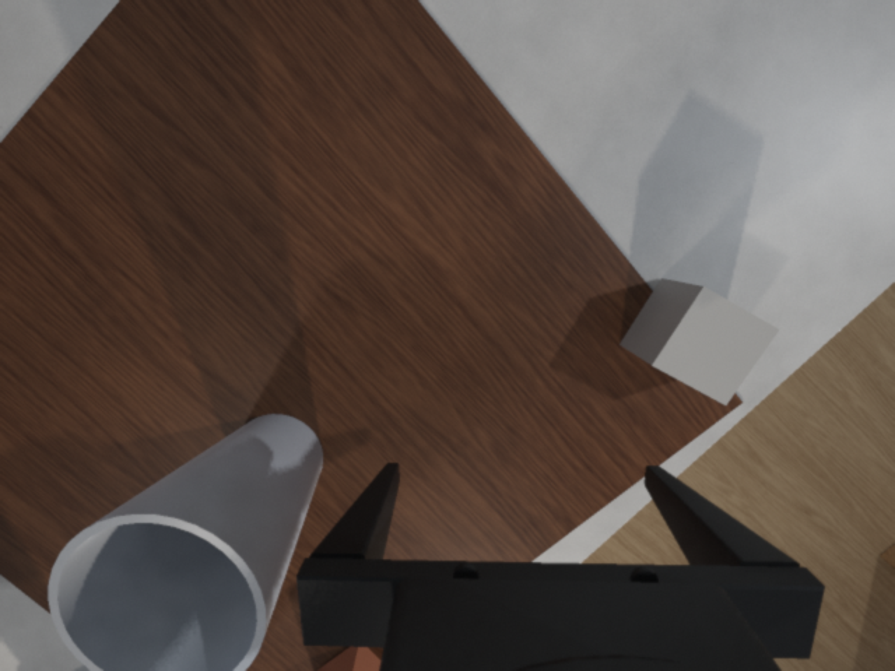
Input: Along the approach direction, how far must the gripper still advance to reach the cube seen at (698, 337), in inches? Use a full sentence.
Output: The approach depth from the fingertips to the cube seen at (698, 337) is about 2.6 in.
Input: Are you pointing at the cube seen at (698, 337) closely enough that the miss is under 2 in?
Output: No.
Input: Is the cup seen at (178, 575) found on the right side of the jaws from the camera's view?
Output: No.
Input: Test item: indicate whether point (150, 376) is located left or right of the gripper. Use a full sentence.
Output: For alignment with point (150, 376), the direction of travel is left.
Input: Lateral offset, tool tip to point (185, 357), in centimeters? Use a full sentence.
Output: Compared with the fingertips, point (185, 357) sits off to the side by 16.6 cm left.
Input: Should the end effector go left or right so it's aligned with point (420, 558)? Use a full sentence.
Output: With respect to the fingers, point (420, 558) is located on the left.
